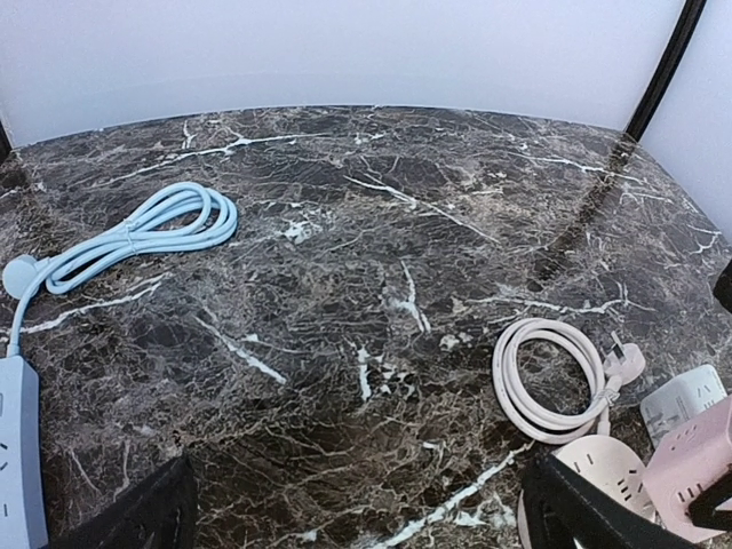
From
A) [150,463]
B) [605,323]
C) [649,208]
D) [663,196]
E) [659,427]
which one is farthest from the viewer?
[663,196]

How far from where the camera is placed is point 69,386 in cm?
22.1

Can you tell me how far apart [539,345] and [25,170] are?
606mm

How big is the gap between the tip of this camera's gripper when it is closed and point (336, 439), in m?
0.148

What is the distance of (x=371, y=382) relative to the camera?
0.259m

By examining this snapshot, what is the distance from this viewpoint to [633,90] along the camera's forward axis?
61.1 cm

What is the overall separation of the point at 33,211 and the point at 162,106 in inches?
9.18

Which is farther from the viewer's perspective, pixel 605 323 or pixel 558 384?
pixel 605 323

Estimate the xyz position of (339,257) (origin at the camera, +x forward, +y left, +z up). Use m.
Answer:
(0.327, 0.014, 0.015)

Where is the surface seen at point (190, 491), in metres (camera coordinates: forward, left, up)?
(0.087, 0.044, -0.057)

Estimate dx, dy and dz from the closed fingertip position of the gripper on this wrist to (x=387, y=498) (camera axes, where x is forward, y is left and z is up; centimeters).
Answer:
(11.8, -1.6, -7.9)

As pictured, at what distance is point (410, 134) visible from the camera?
47.8cm

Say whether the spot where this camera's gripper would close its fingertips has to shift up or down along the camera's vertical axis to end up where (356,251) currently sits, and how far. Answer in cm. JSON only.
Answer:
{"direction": "up", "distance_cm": 7.5}

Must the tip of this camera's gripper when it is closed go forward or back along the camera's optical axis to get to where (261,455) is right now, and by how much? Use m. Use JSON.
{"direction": "forward", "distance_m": 0.126}

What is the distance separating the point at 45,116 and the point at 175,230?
36.4 centimetres

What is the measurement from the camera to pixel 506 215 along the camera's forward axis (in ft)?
1.295

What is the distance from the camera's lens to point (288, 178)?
1.272 ft

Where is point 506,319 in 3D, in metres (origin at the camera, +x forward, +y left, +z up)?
(0.306, -0.123, -0.036)

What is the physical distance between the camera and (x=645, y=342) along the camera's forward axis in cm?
30.7

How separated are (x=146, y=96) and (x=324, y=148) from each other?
0.882 ft

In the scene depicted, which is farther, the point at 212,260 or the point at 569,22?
the point at 569,22

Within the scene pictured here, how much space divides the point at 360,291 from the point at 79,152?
1.304ft

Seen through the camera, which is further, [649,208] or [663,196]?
[663,196]

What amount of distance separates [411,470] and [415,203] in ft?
0.838

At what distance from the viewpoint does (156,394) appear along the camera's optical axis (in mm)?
232

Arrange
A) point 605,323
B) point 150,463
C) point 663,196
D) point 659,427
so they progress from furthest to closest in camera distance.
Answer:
point 663,196
point 605,323
point 659,427
point 150,463

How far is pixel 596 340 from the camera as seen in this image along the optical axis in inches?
11.92
